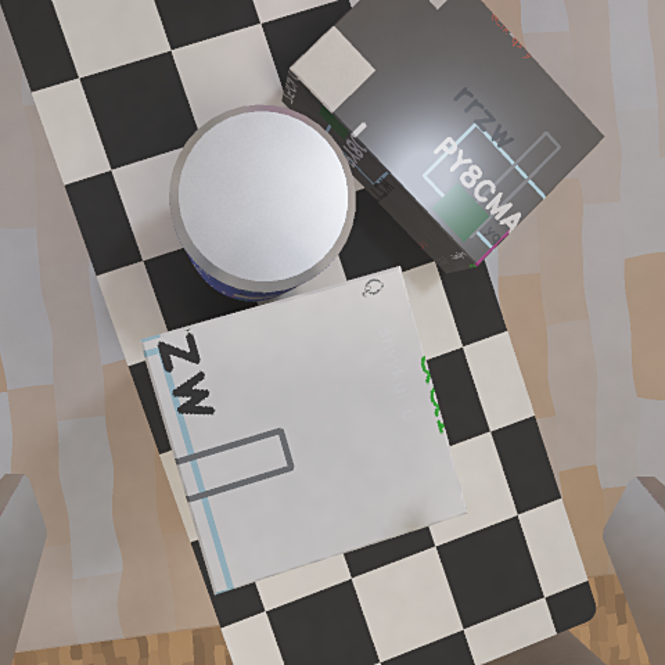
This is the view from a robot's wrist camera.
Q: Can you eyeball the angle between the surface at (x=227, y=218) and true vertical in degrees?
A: 90°
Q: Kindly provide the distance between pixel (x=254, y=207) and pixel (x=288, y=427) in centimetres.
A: 11.3 cm
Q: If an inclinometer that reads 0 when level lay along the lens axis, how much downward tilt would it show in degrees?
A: 80°
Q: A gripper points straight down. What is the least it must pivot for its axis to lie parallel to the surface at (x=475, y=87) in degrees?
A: 90°
